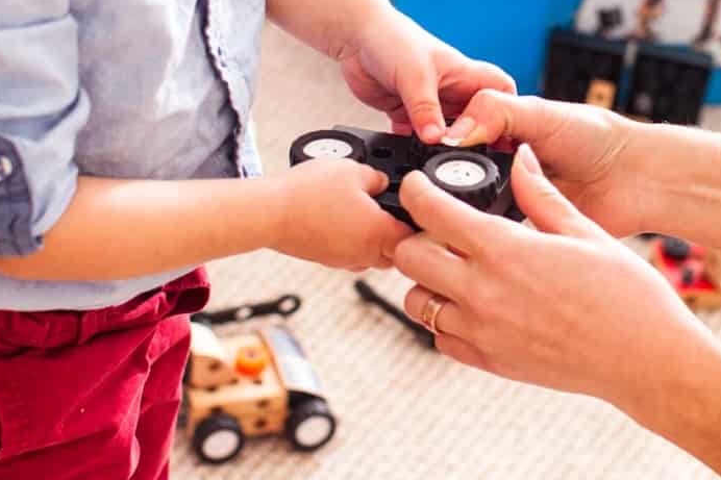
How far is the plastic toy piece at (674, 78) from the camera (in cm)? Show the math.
Edge pixels: (626, 75), (708, 92)
Physical size ~ 7.7 cm
Size in the image = sqrt((708 - 626)**2 + (92 - 75)**2) = 84 px
Focal length ~ 1680 px
Depth = focal length * physical size / size in the image = 1680 * 7.7 / 84 = 154.0 cm
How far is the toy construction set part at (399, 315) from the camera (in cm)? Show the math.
Edge pixels: (353, 282), (436, 347)
Physical size ~ 8.7 cm
Size in the image = sqrt((436 - 353)**2 + (347 - 282)**2) = 105 px
Depth = focal length * physical size / size in the image = 1680 * 8.7 / 105 = 139.2 cm
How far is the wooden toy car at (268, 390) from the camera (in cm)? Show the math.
Edge pixels: (227, 307), (227, 463)
Physical size ~ 11.6 cm
Size in the image = 463 - 307 = 156 px
Depth = focal length * physical size / size in the image = 1680 * 11.6 / 156 = 124.9 cm
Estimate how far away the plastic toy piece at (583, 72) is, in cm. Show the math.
Edge pixels: (542, 65), (626, 79)
Physical size ~ 7.8 cm
Size in the image = sqrt((626 - 542)**2 + (79 - 65)**2) = 85 px
Depth = focal length * physical size / size in the image = 1680 * 7.8 / 85 = 154.2 cm
